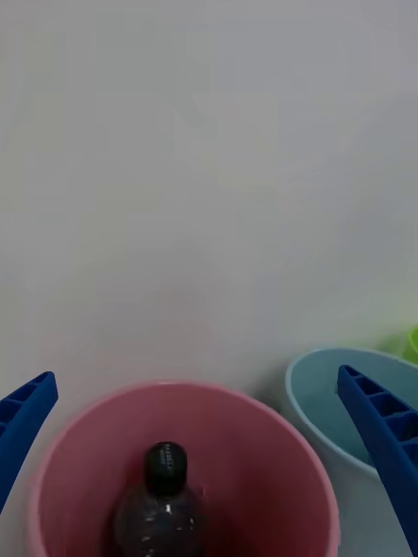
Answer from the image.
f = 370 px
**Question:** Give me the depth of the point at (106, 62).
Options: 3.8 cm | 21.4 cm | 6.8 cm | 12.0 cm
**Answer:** 21.4 cm

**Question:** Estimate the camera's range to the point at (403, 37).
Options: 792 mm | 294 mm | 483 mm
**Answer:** 294 mm

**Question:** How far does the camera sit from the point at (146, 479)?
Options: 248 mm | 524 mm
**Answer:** 248 mm

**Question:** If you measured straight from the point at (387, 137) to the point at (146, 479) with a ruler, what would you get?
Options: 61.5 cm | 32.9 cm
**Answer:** 32.9 cm

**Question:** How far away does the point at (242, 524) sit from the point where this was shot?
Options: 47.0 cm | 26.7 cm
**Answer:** 26.7 cm

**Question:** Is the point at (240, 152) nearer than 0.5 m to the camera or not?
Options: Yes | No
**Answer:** Yes

